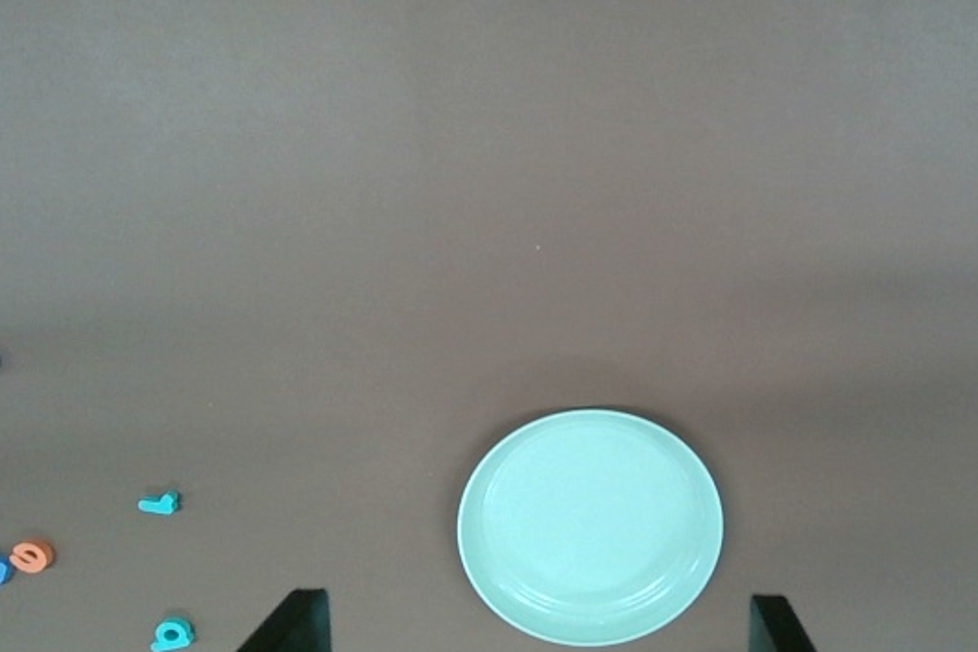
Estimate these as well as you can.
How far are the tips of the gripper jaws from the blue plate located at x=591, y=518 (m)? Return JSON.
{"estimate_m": 0.394}
